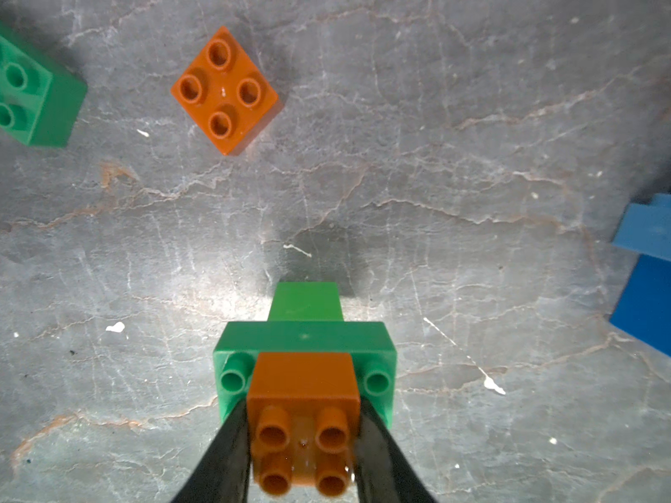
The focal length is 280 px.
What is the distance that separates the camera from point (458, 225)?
14.7 cm

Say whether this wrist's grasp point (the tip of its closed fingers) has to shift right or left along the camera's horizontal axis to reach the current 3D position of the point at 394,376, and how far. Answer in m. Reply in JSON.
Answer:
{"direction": "right", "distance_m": 0.031}

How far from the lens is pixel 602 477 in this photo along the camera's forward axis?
198mm

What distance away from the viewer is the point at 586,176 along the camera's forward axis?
14.5cm

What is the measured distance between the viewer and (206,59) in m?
0.103

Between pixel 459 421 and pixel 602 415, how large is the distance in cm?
8.1

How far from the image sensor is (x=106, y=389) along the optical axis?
16.1 cm

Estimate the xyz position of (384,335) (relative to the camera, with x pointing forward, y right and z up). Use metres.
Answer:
(0.107, 0.017, -0.029)

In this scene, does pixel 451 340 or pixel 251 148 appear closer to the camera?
pixel 251 148

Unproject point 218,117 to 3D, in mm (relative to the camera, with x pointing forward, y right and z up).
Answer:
(108, -47, 50)

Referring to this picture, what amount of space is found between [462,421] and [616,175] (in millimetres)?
144

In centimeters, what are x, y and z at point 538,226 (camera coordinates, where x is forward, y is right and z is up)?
(15.0, 9.8, 1.1)

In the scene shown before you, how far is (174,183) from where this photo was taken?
0.433ft

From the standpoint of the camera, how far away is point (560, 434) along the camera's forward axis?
18.7 centimetres

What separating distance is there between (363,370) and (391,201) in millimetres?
77

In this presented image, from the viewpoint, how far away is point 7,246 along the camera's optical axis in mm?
134

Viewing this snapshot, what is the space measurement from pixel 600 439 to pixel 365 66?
24.0 cm

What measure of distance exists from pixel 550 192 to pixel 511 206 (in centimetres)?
1.8

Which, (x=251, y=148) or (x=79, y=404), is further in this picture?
(x=79, y=404)

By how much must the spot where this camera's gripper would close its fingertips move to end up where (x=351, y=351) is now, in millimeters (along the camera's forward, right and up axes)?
(3, 16, 19)

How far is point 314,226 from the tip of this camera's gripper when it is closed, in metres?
0.079

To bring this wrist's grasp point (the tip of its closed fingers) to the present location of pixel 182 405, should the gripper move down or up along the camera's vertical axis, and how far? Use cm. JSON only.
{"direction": "down", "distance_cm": 4.0}

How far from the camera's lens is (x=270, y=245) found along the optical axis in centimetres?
14.4

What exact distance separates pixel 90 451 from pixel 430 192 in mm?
264

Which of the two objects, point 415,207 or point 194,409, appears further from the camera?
point 194,409
